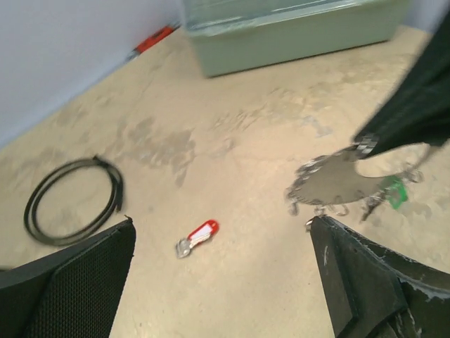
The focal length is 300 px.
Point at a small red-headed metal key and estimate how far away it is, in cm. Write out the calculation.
Pixel: (199, 236)
Edges: (176, 253), (216, 222)
Apparent size = √((216 - 176)² + (253 - 222)²) = 51 px
True size ≈ 6.8 cm
Depth = focal length × true size / apparent size = 300 × 6.8 / 51 = 40.0 cm
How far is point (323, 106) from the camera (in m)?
0.53
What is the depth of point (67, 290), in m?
0.09
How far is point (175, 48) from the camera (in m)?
0.68
